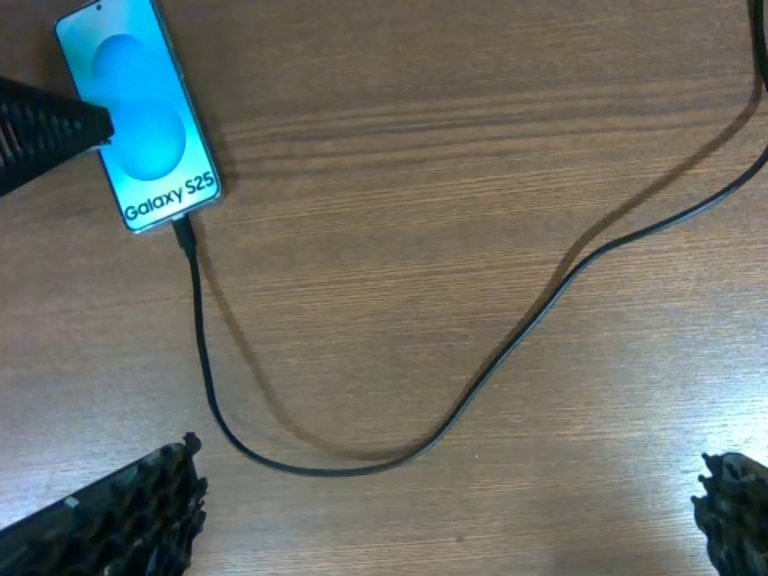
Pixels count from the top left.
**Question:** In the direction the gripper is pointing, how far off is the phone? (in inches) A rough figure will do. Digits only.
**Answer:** 12

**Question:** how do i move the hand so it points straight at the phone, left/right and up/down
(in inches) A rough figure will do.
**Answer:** left by 9 and up by 3

